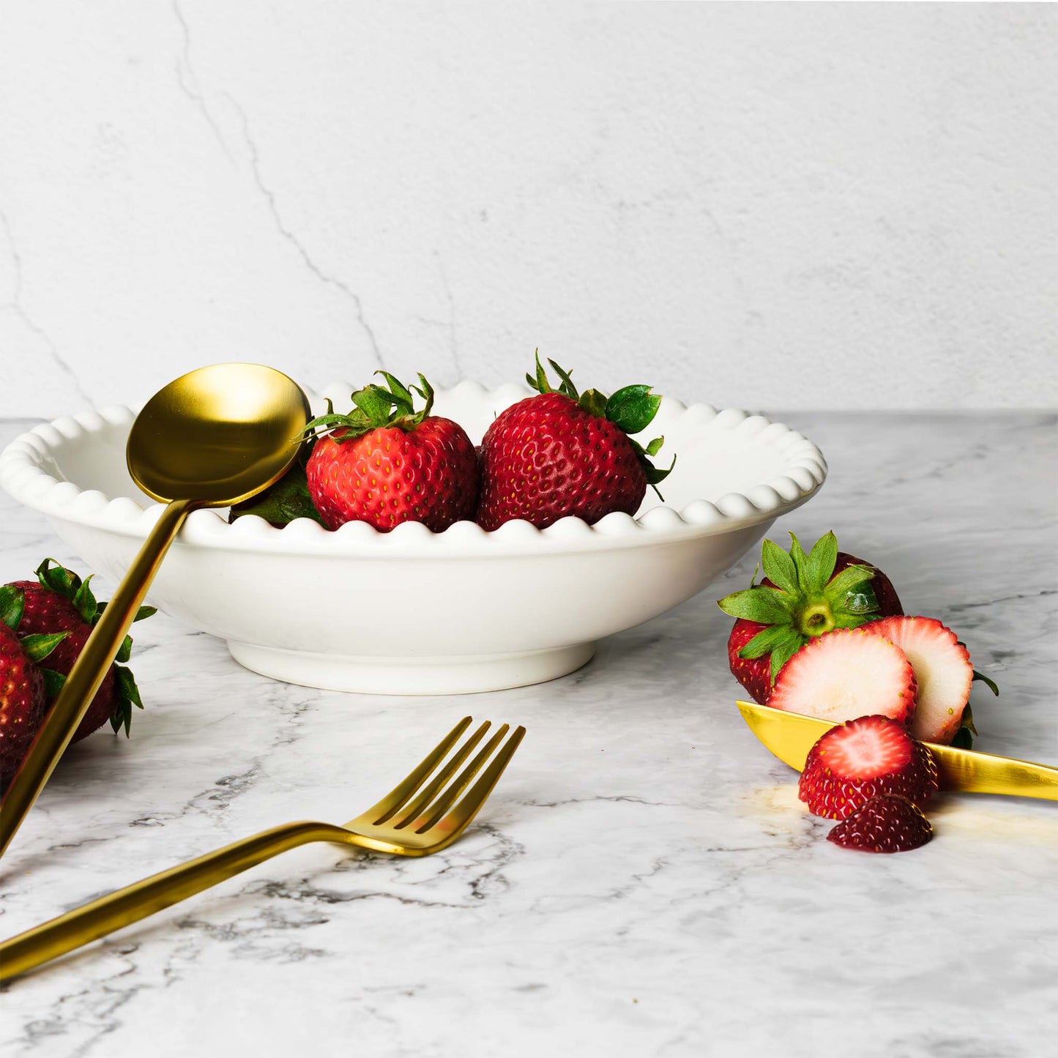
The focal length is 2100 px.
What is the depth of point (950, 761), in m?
0.46
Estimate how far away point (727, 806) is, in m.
0.46
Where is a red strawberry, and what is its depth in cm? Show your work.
Pixel: (568, 455)
Edges: (482, 485), (659, 404)
Apparent size = √((659 - 482)² + (485 - 404)²) = 195 px
Actual size ≈ 4.7 cm
Depth = focal length · actual size / apparent size = 2100 · 4.7 / 195 = 50.6 cm
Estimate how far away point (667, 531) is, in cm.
48.4
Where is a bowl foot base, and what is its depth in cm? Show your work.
Pixel: (411, 668)
Edges: (231, 653), (586, 662)
Apparent size = √((586 - 231)² + (662 - 653)²) = 355 px
Actual size ≈ 8.8 cm
Depth = focal length · actual size / apparent size = 2100 · 8.8 / 355 = 52.1 cm
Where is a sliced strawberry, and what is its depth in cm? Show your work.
Pixel: (799, 606)
Edges: (729, 655), (867, 564)
Apparent size = √((867 - 729)² + (655 - 564)²) = 165 px
Actual size ≈ 3.9 cm
Depth = focal length · actual size / apparent size = 2100 · 3.9 / 165 = 49.6 cm
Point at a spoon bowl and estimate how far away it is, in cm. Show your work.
Pixel: (218, 434)
Edges: (129, 472), (307, 398)
Apparent size = √((307 - 129)² + (472 - 398)²) = 193 px
Actual size ≈ 5.0 cm
Depth = focal length · actual size / apparent size = 2100 · 5.0 / 193 = 54.4 cm
